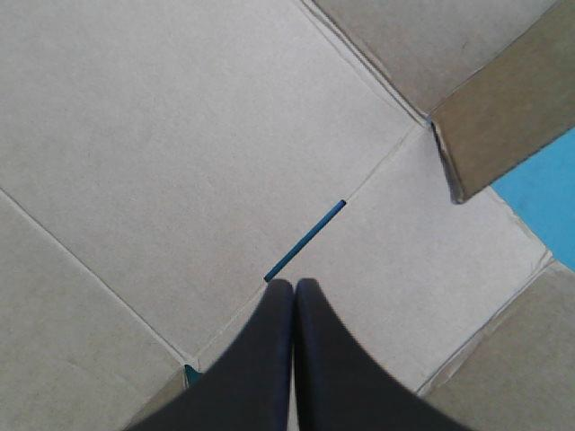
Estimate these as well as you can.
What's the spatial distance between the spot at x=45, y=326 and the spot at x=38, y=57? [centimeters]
Estimated: 13.7 cm.
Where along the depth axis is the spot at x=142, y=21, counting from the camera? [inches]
8.6 in, roughly.
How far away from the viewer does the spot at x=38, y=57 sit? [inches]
I'd say 8.7 in.
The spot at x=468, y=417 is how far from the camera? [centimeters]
Around 24.0 cm.
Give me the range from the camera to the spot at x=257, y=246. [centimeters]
Approximately 23.4 cm.
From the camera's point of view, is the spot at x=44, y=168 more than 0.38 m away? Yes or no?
No
